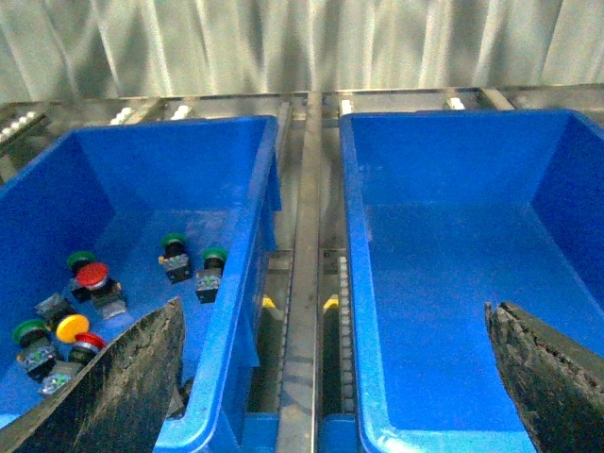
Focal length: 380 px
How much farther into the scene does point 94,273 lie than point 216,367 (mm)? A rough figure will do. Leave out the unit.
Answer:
244
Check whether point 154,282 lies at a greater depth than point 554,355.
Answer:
Yes
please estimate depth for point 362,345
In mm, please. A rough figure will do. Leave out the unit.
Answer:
260
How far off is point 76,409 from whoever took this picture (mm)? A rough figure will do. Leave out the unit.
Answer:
65
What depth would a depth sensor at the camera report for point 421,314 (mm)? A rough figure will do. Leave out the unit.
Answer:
490
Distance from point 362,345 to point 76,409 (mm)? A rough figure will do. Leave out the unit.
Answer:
216
